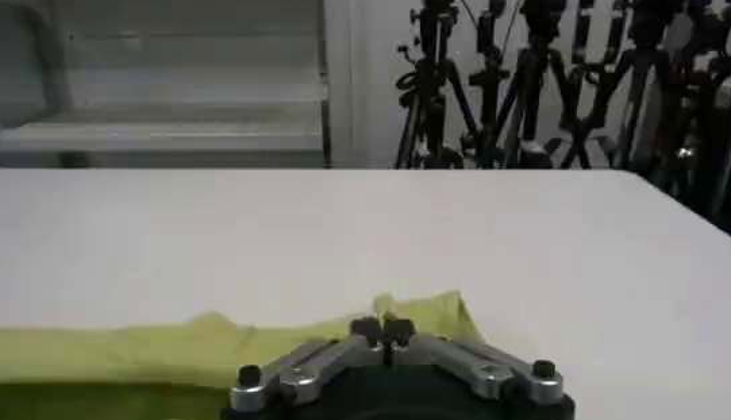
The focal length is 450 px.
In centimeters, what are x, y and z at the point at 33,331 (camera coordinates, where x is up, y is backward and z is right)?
(-8.5, -30.7, -23.1)

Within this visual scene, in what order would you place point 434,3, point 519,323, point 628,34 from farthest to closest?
point 628,34
point 434,3
point 519,323

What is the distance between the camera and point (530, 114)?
120.3cm

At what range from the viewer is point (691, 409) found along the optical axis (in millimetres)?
235

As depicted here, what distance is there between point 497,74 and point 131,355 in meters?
1.034

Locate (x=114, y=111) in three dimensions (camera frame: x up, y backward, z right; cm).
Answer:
(29.7, -137.3, -76.1)

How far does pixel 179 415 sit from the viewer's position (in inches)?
9.55

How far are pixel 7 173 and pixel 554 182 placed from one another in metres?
0.766

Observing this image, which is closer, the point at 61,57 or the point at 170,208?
the point at 170,208

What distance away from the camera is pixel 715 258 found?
38.7 centimetres

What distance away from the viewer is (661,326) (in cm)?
30.2

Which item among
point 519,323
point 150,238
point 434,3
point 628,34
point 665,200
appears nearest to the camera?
point 519,323

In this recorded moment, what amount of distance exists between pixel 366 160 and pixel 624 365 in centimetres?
137.3

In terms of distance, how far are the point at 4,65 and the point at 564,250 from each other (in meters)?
1.550

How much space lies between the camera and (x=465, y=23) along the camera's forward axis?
1.483 m

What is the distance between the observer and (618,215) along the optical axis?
0.478 meters

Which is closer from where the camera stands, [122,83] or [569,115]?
[569,115]

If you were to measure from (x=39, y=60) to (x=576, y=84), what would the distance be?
5.214ft

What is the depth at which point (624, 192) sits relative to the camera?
537mm

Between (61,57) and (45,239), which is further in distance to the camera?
(61,57)

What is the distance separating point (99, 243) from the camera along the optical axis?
1.442ft

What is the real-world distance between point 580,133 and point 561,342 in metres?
1.114

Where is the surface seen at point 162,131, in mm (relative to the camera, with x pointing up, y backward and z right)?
(195, -1137, -508)
